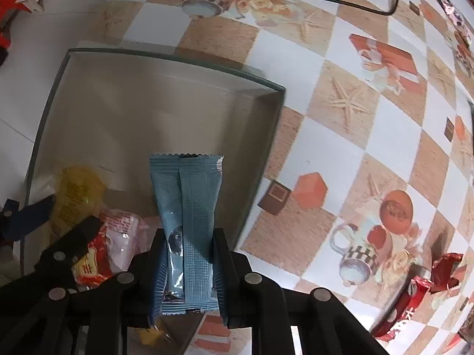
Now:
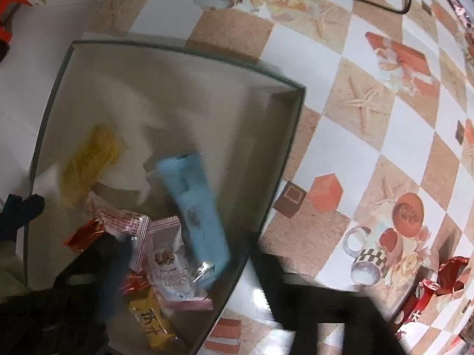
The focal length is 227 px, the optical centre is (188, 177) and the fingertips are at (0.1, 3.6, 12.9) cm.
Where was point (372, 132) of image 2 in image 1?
[356, 131]
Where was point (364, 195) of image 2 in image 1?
[349, 192]
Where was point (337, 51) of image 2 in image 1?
[321, 53]
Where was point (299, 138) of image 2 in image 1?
[282, 138]
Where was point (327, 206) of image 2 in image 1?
[311, 203]
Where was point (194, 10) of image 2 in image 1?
[183, 18]
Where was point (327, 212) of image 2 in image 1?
[312, 209]
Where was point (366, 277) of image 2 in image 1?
[355, 275]
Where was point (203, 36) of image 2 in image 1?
[191, 43]
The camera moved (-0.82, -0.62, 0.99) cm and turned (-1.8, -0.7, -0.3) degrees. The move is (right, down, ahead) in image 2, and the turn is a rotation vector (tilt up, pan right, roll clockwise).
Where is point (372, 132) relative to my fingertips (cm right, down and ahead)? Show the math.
Match in image 1: (356, 131)
Lens distortion: too large to triangulate
Estimated depth ~ 15.1 cm
Right of the camera ~ 16.7 cm
Down from the camera ~ -4.1 cm
Offset = (right, down, depth) - fingertips = (16.7, -4.1, 15.1) - (0.1, 3.6, 12.9) = (16.6, -7.7, 2.2) cm
Is that point where the fingertips would close? no
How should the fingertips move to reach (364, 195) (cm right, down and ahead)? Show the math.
Match in image 1: (349, 192)
Lens distortion: too large to triangulate
Estimated depth ~ 15.6 cm
Right of the camera ~ 15.6 cm
Down from the camera ~ 1.6 cm
Offset = (right, down, depth) - fingertips = (15.6, 1.6, 15.6) - (0.1, 3.6, 12.9) = (15.5, -2.0, 2.7) cm
Is that point where the fingertips would close? no
